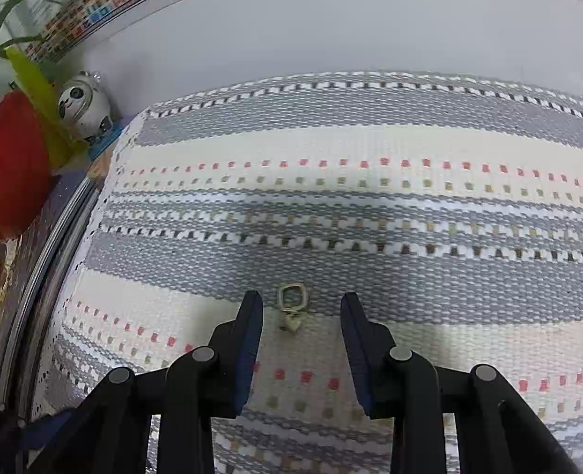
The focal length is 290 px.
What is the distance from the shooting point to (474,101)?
15.8 centimetres

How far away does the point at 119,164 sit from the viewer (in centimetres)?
23.5

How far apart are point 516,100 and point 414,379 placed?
210mm

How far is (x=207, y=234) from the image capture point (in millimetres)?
173

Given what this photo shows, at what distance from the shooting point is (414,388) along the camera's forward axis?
0.212 feet

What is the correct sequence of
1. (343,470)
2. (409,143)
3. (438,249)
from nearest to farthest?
(343,470), (438,249), (409,143)

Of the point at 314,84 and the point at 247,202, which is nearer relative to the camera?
the point at 247,202

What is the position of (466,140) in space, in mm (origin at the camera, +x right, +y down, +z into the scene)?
(110, -60, 150)

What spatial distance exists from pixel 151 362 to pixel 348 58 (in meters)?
0.258

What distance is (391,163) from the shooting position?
0.524ft

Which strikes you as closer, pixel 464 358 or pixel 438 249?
pixel 464 358

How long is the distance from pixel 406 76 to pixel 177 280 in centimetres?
21.4

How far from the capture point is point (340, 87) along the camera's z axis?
19.2cm

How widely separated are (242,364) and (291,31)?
0.763 ft

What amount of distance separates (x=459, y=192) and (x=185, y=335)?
0.171m

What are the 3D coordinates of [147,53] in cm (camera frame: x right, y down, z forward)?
(-15.4, -19.0, 22.9)

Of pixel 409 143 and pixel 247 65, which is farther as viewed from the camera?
pixel 247 65

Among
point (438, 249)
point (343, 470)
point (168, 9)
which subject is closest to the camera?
point (343, 470)

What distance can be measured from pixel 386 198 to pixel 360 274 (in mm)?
46

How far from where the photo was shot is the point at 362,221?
0.149m

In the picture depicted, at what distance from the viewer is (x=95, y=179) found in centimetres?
23.8

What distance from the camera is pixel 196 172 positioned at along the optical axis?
20.0 cm

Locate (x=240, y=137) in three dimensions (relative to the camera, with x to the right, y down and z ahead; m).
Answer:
(-0.038, -0.074, 0.203)
